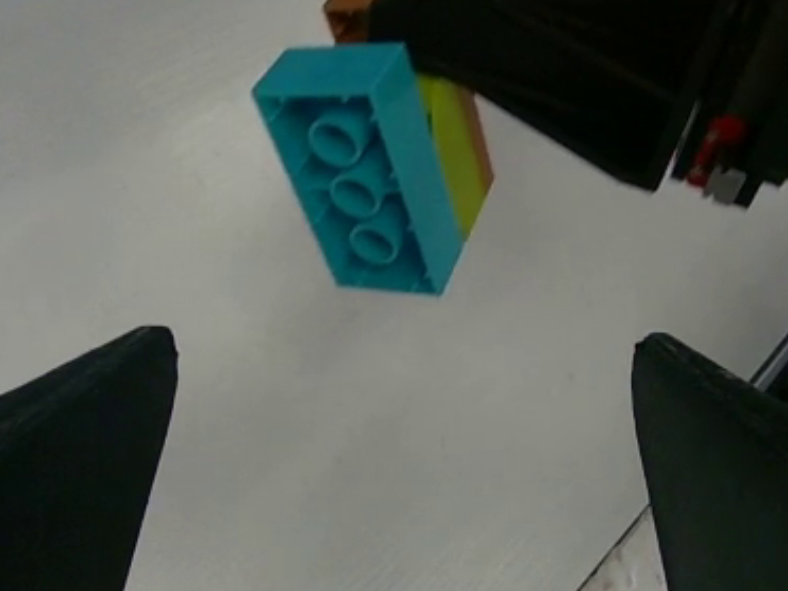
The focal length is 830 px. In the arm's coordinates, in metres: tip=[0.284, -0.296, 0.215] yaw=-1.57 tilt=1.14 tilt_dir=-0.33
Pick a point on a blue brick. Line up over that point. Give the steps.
Blue brick: at (344, 113)
Going straight down, the gripper lands at: (108, 362)
Offset right in the picture ≈ 0.005 m
Offset up in the picture ≈ 0.054 m
Picture right, in the arm's axes = (cos(yaw), sin(yaw)) = (cos(-1.57), sin(-1.57)) = (0.001, -1.000)
Picture up, in the arm's axes = (-sin(yaw), cos(yaw)) = (1.000, 0.001)
Move = offset right × picture right + offset up × picture up = 0.005 × (0.001, -1.000) + 0.054 × (1.000, 0.001) = (0.054, -0.005) m
Goal = tip + move = (0.284, -0.296) + (0.054, -0.005) = (0.338, -0.301) m
Distance to move = √(0.054² + (-0.005)²) = 0.054 m
Lined up to begin with (within 0.02 m)? 0.054 ≥ 0.02, so no
